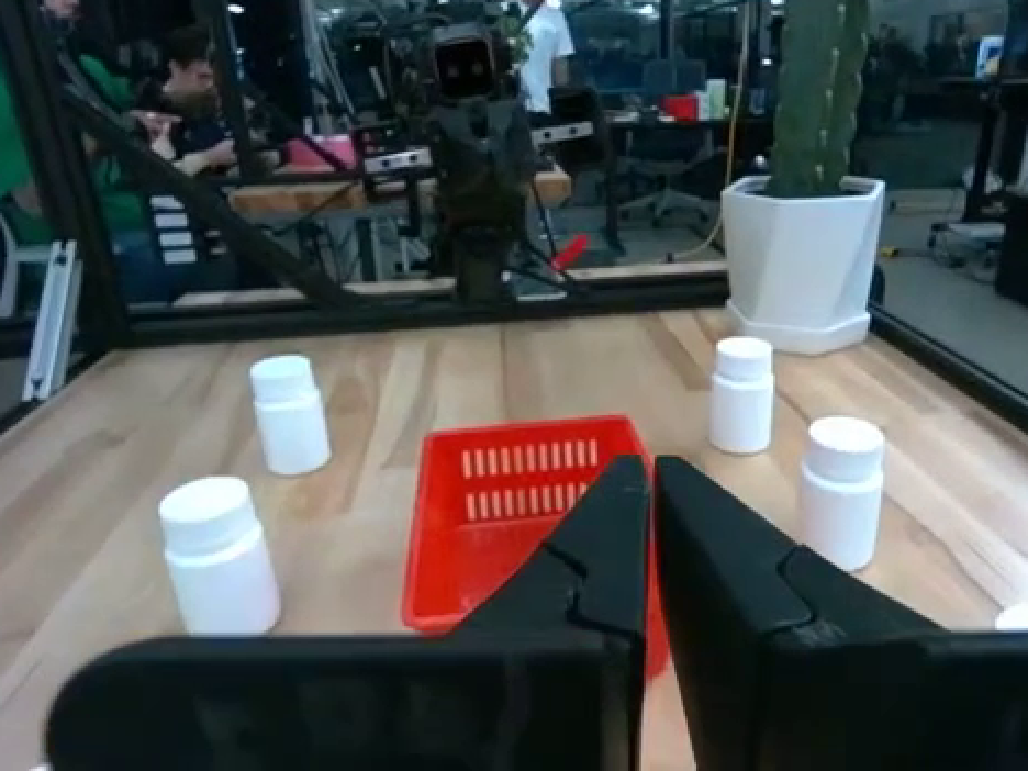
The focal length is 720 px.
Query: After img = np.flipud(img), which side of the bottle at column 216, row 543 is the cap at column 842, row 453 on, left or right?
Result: right
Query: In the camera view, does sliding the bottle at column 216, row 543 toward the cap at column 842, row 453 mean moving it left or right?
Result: right
